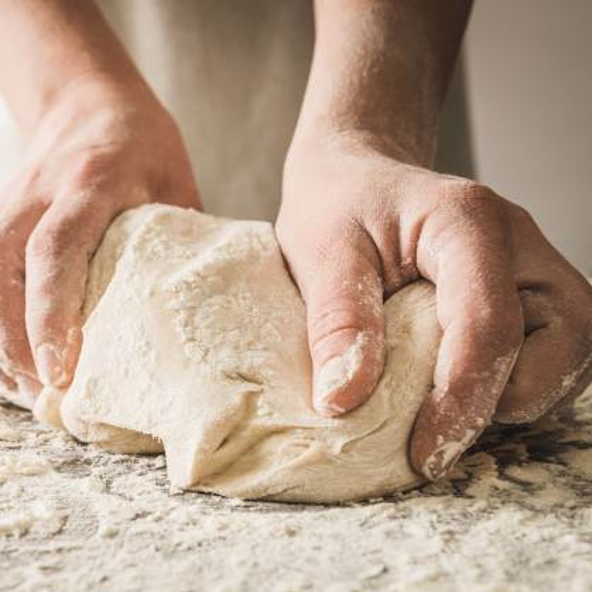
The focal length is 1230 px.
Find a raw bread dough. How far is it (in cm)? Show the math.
Position in the image: (233, 366)
Opposite edges: (86, 301), (420, 479)
Size in pixels = √((420 - 86)² + (479 - 301)²) = 378 px
True size ≈ 18.3 cm
Depth = focal length × true size / size in pixels = 1230 × 18.3 / 378 = 59.5 cm
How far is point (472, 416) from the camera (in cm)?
55.4
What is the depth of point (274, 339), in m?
0.59
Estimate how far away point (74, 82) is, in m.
0.80
